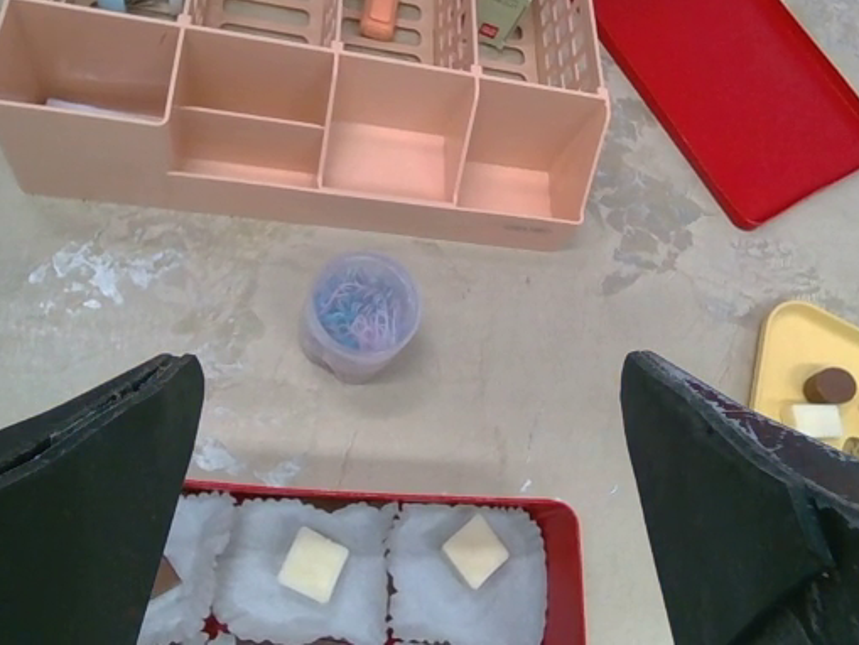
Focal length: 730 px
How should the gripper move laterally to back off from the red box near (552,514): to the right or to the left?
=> left
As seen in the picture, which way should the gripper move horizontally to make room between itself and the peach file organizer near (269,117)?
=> right
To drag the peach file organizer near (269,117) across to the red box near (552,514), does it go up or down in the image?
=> down
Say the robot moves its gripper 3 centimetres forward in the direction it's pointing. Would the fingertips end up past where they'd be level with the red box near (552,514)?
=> no
